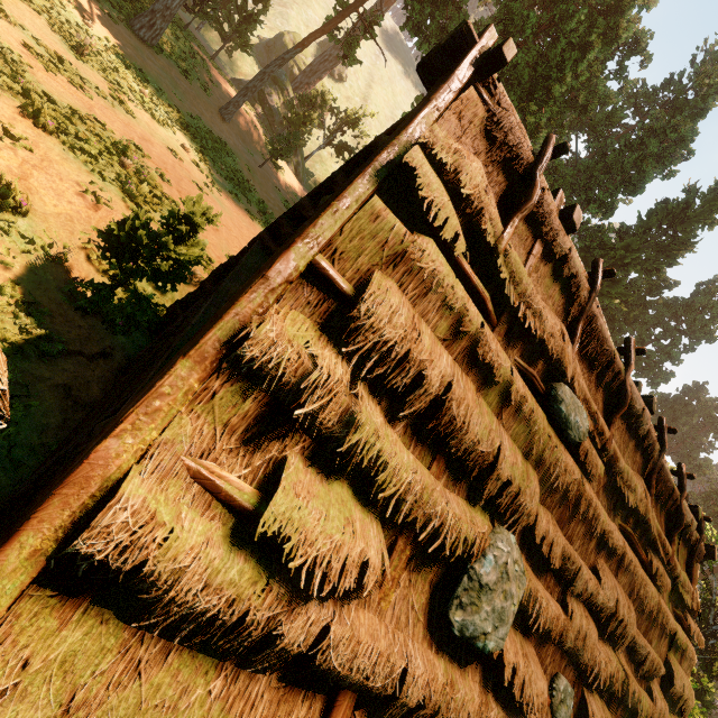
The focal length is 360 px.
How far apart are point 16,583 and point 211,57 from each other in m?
37.0

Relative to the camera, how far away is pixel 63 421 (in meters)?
5.93

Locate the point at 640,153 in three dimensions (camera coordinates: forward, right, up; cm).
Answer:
(3366, 2635, 1930)

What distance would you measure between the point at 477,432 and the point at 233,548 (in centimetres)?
221

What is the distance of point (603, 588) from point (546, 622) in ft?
5.40

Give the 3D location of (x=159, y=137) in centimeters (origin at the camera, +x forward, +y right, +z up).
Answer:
(1506, -835, 930)

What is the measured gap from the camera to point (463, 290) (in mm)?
3301

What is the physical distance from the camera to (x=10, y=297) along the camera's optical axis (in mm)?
6246

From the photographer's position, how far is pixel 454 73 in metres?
3.55

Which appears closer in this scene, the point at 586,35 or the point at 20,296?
the point at 20,296

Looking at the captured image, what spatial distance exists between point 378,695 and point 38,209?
980 centimetres

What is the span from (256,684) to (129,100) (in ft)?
65.0

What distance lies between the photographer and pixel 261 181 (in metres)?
25.2

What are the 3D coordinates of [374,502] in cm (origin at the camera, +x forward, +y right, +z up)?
(267, 11, -107)

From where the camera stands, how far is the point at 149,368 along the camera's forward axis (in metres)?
4.63

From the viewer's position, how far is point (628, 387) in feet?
18.6

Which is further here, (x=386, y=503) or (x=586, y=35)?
(x=586, y=35)

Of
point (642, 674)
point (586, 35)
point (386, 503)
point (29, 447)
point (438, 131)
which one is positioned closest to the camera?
point (386, 503)

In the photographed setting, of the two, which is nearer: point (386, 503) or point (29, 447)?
point (386, 503)

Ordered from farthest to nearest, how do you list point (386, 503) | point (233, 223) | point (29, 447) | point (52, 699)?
point (233, 223), point (29, 447), point (386, 503), point (52, 699)

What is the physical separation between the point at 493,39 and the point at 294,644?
5.76 m

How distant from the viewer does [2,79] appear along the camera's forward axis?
8.32 metres

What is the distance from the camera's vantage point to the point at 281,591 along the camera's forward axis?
77.8 inches
